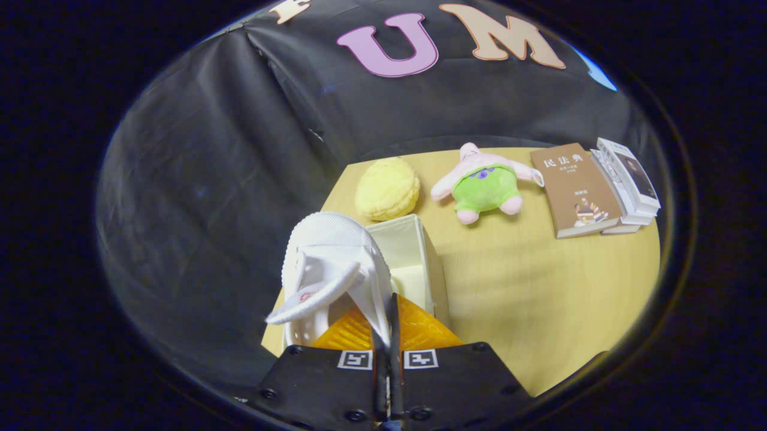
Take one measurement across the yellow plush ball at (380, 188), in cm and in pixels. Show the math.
Physical size: about 14.6 cm
Opposite edges: (356, 188), (419, 188)
Size in the image = 419 - 356 = 63 px
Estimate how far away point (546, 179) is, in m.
0.332
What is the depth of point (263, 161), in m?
0.611
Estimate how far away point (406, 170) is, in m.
0.434
